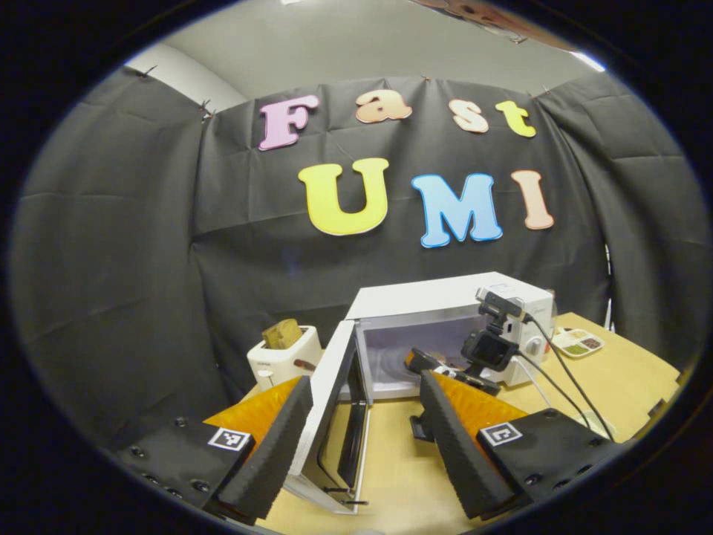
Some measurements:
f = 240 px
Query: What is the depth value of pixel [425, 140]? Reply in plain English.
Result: Somewhere near 85.0cm.
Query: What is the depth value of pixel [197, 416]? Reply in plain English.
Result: Somewhere near 59.6cm.
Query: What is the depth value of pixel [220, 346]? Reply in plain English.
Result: Somewhere near 84.5cm.
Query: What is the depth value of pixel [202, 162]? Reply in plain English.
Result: Somewhere near 81.4cm.
